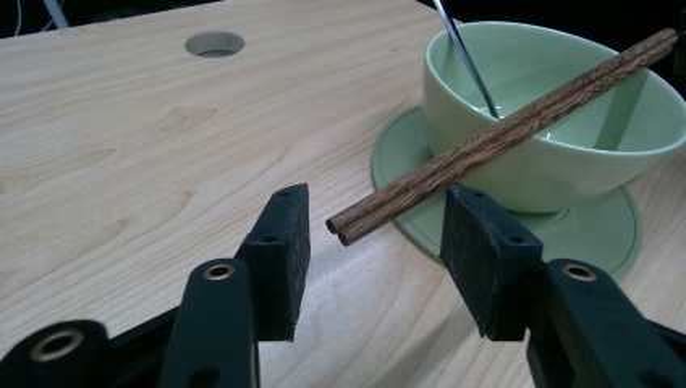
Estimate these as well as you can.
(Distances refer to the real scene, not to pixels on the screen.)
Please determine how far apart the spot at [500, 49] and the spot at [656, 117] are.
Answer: Looks like 8.9 cm.
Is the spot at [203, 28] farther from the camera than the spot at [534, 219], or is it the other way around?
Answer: The spot at [203, 28] is further away.
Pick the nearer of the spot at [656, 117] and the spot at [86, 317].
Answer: It's the spot at [86, 317].
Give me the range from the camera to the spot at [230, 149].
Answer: I'd estimate 21.7 cm.
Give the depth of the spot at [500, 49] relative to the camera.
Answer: It's about 21.7 cm away.
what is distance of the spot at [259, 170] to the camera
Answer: Approximately 20.8 cm.
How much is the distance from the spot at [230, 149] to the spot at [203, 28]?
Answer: approx 17.5 cm
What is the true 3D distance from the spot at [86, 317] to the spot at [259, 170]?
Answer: I'd say 10.7 cm.
